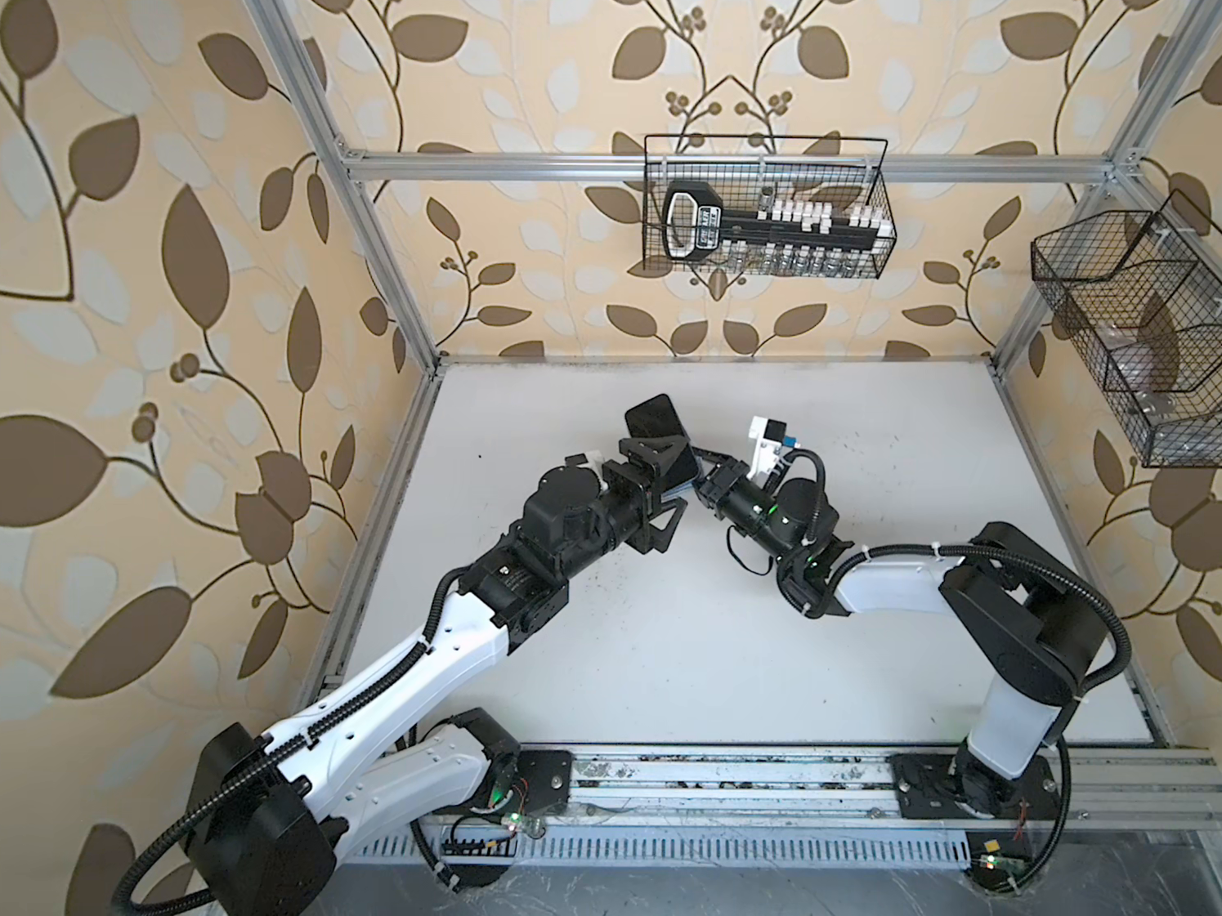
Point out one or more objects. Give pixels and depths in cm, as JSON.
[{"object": "black tool with white bits", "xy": [785, 234], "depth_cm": 83.9}]
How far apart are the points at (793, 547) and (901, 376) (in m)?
0.645
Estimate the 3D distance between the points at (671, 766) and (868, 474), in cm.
57.2
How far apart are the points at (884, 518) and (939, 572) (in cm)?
47.7
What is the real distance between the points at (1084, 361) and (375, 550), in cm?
109.6
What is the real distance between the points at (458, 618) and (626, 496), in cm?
21.0
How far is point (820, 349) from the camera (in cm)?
124.2
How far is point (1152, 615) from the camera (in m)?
0.878
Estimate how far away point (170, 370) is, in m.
0.648
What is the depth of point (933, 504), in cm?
101.9
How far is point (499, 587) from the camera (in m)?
0.550
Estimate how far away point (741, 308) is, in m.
1.163
